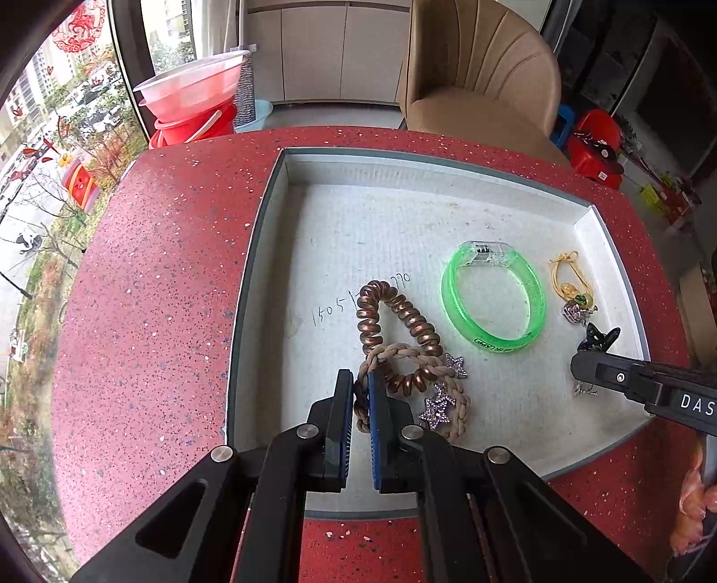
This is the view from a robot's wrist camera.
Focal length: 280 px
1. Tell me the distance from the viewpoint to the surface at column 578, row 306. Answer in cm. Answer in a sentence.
The depth of the surface at column 578, row 306 is 16.4 cm.
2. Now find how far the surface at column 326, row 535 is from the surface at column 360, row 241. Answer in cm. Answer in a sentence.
The actual distance between the surface at column 360, row 241 and the surface at column 326, row 535 is close to 17.6 cm.
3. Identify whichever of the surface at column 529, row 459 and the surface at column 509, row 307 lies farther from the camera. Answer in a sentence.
Of the surface at column 529, row 459 and the surface at column 509, row 307, the camera is farther from the surface at column 509, row 307.
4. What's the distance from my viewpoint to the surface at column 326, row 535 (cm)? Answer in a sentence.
From the lens, the surface at column 326, row 535 is about 10.7 cm away.
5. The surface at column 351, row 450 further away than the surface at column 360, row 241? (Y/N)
N
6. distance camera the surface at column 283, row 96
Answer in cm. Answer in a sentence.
The surface at column 283, row 96 appears at a camera distance of 107.9 cm.
